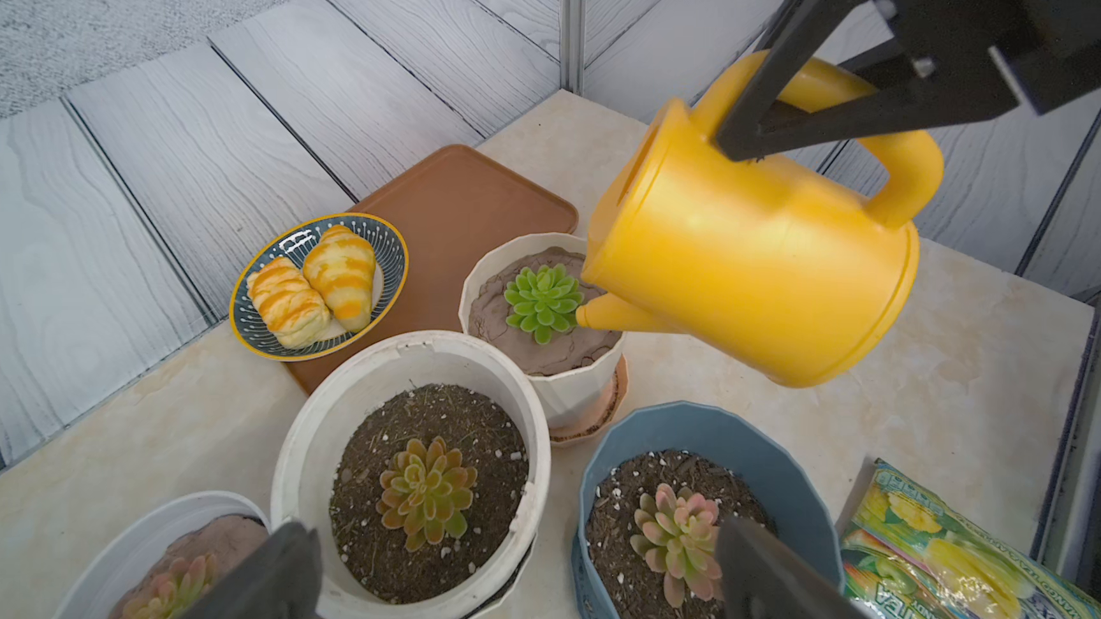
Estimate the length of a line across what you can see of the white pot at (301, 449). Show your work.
Real size ≈ 15.8 cm
Edges: (348, 360), (481, 602)
Size in the image = √((481 − 348)² + (602 − 360)²) = 276 px
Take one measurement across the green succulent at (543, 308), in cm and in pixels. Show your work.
Real size ≈ 5.7 cm
Edges: (541, 266), (546, 343)
Size in the image = √((546 − 541)² + (343 − 266)²) = 77 px
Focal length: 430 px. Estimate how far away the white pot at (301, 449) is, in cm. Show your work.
Depth = focal length × real size / size in the image = 430 × 15.8 / 276 = 24.6 cm
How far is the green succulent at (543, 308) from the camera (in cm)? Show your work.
Depth = focal length × real size / size in the image = 430 × 5.7 / 77 = 31.8 cm
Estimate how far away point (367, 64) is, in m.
0.530
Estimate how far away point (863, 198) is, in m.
0.184
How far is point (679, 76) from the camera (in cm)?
65.4
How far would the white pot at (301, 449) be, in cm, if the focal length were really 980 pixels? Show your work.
Depth = focal length × real size / size in the image = 980 × 15.8 / 276 = 56.1 cm
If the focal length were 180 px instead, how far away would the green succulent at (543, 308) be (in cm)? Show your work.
Depth = focal length × real size / size in the image = 180 × 5.7 / 77 = 13.3 cm
